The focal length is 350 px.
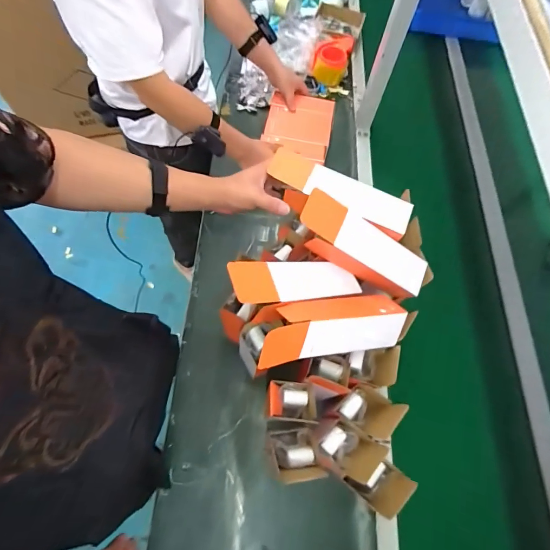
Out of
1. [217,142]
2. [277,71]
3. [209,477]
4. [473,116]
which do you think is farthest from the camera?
[473,116]

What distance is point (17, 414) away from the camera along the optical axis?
0.836ft

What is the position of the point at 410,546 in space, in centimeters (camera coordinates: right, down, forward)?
(35.0, 70.3, 89.8)

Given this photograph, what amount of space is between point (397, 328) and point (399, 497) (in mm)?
225

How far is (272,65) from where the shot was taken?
923 millimetres

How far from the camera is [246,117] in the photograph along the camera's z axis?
1.046 m

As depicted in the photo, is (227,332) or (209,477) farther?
(227,332)

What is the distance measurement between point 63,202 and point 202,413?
0.469 m

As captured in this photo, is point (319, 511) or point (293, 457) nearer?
point (293, 457)

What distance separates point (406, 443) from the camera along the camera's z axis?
3.553ft

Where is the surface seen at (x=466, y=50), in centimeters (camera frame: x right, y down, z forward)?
(64.2, -75.1, 116.1)

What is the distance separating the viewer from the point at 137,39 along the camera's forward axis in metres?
0.587

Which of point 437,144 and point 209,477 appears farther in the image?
point 437,144

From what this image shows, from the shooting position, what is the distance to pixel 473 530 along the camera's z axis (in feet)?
2.843

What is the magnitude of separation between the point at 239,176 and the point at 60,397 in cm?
38.6

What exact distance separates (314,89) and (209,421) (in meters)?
1.020

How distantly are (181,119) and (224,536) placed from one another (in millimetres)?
770

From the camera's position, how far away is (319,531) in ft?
2.096

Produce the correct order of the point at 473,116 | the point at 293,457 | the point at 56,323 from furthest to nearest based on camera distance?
the point at 473,116, the point at 293,457, the point at 56,323

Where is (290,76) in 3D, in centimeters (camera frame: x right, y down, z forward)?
(4.3, -53.2, 93.1)

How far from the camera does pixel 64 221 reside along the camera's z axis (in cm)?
130.9

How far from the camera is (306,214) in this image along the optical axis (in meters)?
0.501

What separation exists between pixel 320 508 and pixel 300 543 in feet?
0.222
